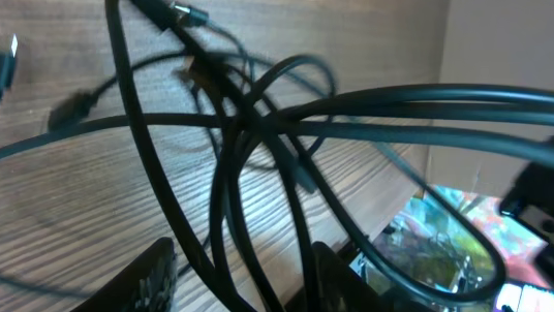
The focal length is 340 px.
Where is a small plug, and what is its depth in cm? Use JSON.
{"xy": [71, 110], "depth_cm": 18.6}
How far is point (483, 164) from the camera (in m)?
0.768
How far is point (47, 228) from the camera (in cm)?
18.8
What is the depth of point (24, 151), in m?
0.172
